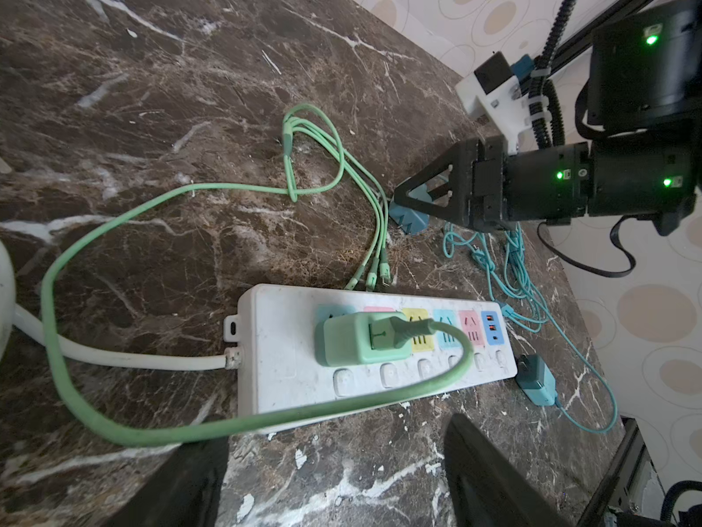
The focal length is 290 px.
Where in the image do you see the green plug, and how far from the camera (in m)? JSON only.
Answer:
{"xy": [355, 339], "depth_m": 0.156}

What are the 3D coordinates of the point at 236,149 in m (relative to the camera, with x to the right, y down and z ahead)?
(-0.092, -0.085, 0.231)

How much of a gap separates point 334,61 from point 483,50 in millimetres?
460

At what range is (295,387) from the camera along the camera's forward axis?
0.564 ft

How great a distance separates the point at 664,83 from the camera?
0.612 feet

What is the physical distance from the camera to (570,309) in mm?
593

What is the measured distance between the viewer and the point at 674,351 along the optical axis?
588 mm

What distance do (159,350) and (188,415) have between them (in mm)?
37

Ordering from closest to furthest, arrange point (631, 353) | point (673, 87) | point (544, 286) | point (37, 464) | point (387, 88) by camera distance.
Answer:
point (37, 464) → point (673, 87) → point (387, 88) → point (544, 286) → point (631, 353)

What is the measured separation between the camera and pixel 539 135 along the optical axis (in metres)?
0.269

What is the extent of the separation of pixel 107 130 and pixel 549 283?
665mm

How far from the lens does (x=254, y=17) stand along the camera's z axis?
0.292 meters

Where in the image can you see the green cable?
(48, 286)

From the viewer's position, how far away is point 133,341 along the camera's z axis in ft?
0.505

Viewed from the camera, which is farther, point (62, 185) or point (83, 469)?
point (62, 185)

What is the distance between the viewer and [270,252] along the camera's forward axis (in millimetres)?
223

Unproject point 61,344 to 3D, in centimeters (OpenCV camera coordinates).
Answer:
(-13.7, 3.6, 13.2)

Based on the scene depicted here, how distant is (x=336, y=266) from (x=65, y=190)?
184mm

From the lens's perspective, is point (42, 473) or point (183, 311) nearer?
point (42, 473)
